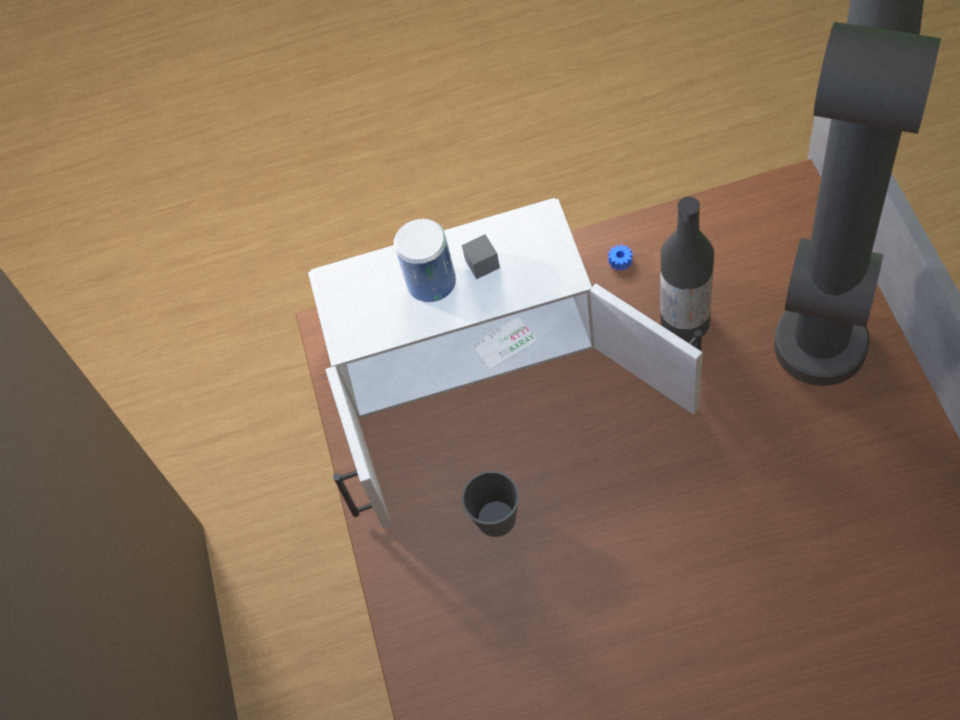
Q1. is the spot at pixel (575,224) behind the gear @ (621,261) depth-wise
A1. yes

Q2. depth from camera for the bottle @ (686,275)
A2. 1.84 m

Q3. distance from camera to the card @ (504,342)?
A3. 2.03 m

Q4. Is the can @ (425,260) nearer than 0.89 m to the camera or not?
A4. no

Q5. How far from the camera would you say the spot at pixel (289,45) is?
A5. 3.30 m

